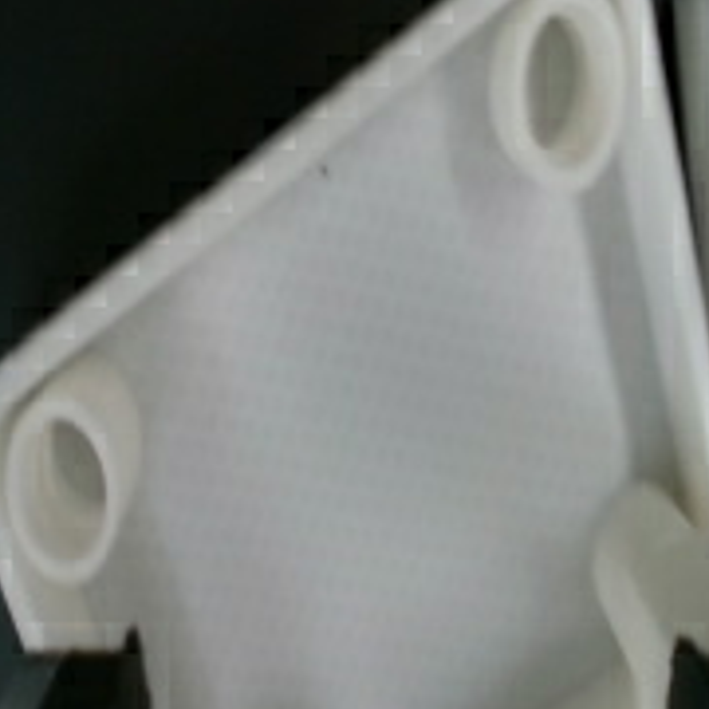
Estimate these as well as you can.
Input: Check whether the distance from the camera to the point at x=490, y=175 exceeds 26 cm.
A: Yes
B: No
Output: B
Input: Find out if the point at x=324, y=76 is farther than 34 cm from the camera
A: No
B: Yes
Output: A
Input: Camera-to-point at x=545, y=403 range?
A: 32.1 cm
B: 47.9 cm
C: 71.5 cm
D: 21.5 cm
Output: D
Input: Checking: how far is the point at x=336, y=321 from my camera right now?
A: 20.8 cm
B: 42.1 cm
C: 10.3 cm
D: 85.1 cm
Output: A
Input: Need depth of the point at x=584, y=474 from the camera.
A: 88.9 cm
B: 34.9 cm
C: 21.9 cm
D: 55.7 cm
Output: C
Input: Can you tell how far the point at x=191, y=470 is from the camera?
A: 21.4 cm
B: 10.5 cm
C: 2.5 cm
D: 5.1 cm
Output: A
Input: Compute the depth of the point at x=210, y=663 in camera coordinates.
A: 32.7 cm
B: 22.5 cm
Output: B
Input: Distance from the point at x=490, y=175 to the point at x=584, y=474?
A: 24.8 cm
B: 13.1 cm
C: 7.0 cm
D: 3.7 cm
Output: C
